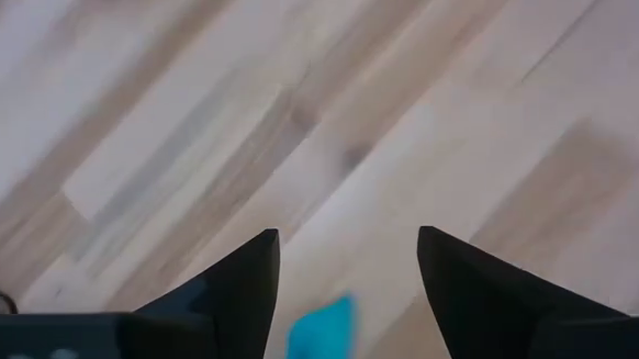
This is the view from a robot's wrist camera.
Check if the spot at pixel (75, 144) is closer to camera than the spot at pixel (455, 262). Write 1 for yes and 0 for no. 0
Give me the direct distance from the spot at pixel (67, 168) to the spot at pixel (175, 247). 0.120 m
From where this photo was taken, how far away is the spot at pixel (334, 53)? 0.263 m
Please identify which of the spot at pixel (514, 63) and the spot at pixel (464, 284) is nearest the camera. the spot at pixel (464, 284)
